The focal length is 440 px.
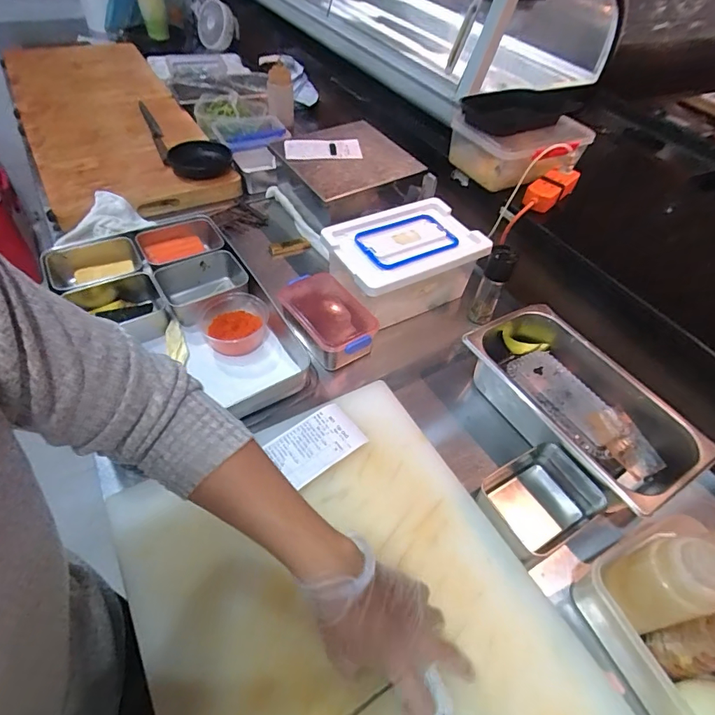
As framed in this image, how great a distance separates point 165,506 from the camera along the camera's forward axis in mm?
522

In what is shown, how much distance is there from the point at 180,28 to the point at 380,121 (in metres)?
1.14

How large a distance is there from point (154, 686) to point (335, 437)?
12.56 inches

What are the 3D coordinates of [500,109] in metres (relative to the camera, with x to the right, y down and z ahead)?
(0.292, -0.507, 0.894)

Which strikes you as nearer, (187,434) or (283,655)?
(187,434)

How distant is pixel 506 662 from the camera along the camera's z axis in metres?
0.45

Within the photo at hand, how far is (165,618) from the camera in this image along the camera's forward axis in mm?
467

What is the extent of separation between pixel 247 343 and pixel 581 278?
0.57 meters

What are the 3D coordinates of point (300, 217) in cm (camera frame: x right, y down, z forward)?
(-12.3, -30.3, 94.4)

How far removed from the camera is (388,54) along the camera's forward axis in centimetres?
101.1

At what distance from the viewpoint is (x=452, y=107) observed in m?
0.89

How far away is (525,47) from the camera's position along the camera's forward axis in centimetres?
105.1

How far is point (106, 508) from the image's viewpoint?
20.63 inches

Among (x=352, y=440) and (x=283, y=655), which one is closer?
(x=283, y=655)

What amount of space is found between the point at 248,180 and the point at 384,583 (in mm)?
923

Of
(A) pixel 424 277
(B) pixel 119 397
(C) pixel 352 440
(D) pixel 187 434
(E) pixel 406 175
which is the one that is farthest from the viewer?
(E) pixel 406 175

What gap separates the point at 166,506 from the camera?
20.56 inches

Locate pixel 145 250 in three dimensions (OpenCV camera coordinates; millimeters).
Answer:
(-385, -194, 796)

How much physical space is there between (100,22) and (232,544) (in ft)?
6.17

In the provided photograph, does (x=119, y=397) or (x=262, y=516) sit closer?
(x=119, y=397)

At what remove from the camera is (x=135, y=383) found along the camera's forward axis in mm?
333

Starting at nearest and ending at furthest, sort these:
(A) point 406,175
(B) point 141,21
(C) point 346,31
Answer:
1. (A) point 406,175
2. (C) point 346,31
3. (B) point 141,21
